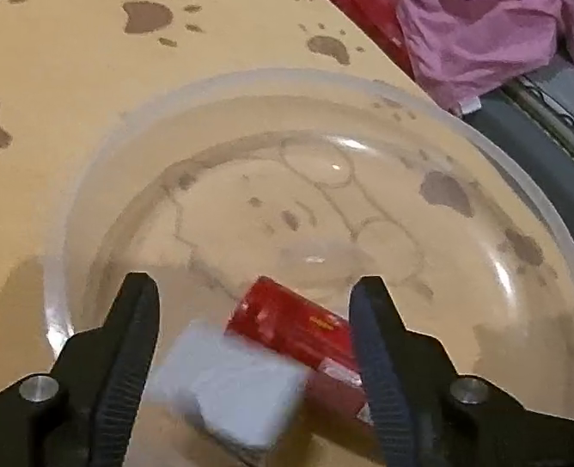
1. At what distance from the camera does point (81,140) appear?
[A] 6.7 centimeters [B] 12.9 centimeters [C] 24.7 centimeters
[C]
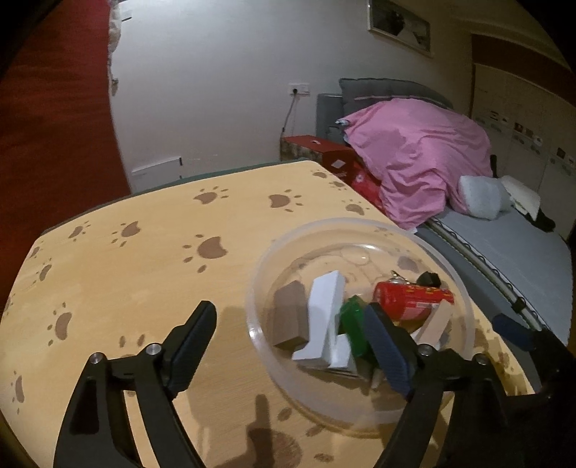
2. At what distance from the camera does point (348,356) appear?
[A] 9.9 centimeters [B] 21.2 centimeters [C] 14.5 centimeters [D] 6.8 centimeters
[C]
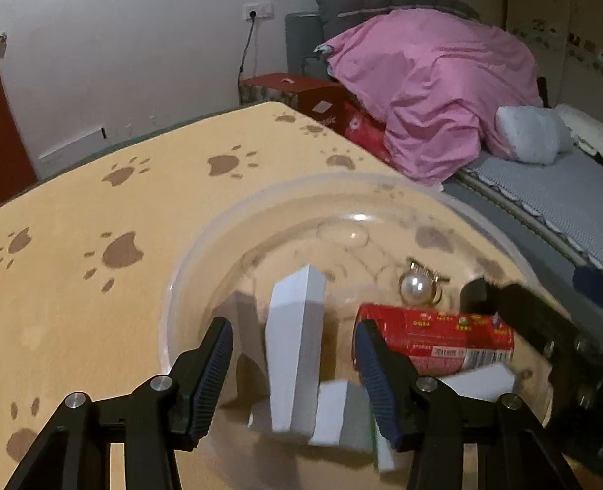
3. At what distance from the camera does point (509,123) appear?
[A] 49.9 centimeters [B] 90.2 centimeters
[B]
